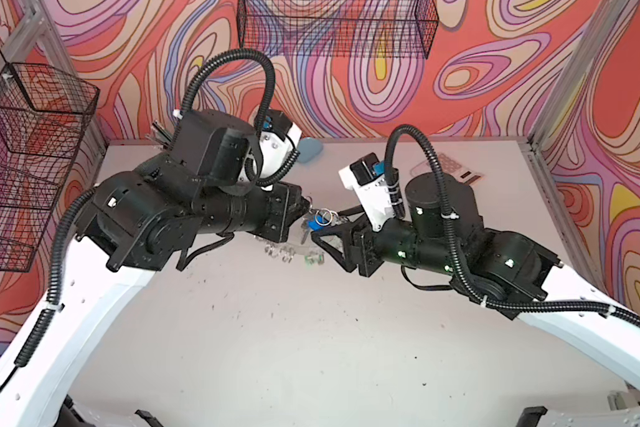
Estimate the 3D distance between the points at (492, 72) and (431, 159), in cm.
81.6
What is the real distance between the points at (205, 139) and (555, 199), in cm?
107.8
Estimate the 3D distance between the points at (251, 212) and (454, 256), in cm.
22.2
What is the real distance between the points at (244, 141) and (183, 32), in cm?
71.1
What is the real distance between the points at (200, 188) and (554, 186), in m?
1.10
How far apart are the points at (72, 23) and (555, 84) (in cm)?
116.5
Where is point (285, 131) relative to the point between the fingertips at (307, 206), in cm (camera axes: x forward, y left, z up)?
-6.9, 2.7, 9.1
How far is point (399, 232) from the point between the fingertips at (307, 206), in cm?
12.7
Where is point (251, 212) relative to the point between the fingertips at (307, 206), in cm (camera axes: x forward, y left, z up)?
-11.5, 6.2, -0.3
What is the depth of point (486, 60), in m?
1.11
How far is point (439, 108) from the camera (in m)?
1.22
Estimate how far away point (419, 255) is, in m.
0.55
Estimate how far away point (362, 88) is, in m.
1.18
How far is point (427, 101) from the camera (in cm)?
120.1
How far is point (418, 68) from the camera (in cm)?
113.3
